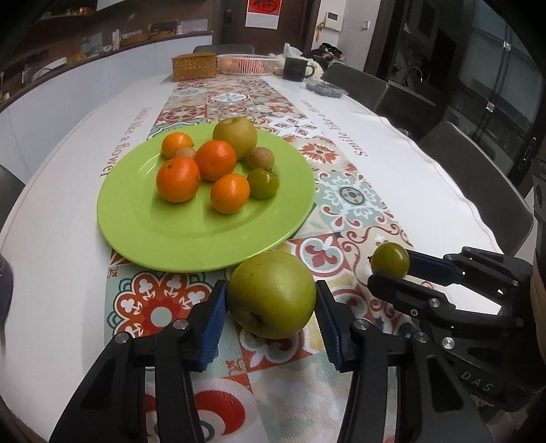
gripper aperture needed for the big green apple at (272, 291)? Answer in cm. Maybe 4.4 centimeters.
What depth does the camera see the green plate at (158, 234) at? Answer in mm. The camera is 146 millimeters from the green plate at (158, 234).
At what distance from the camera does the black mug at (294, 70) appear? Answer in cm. I'd say 59.5 centimeters.
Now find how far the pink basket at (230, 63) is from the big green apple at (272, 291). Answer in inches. About 33.1 inches apart.
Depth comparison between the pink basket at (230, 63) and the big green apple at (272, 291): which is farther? Probably the pink basket.
